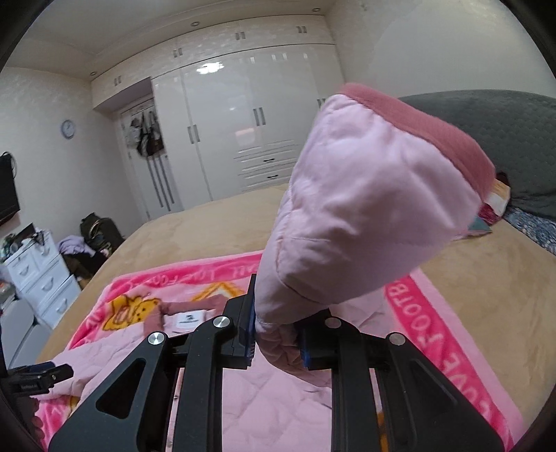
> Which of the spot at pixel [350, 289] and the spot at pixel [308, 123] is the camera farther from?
the spot at pixel [308, 123]
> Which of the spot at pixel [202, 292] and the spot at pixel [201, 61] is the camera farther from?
the spot at pixel [201, 61]
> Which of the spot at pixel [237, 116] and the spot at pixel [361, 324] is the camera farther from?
the spot at pixel [237, 116]
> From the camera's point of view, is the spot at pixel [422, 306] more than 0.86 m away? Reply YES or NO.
NO
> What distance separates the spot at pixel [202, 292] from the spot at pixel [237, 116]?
2.244 m
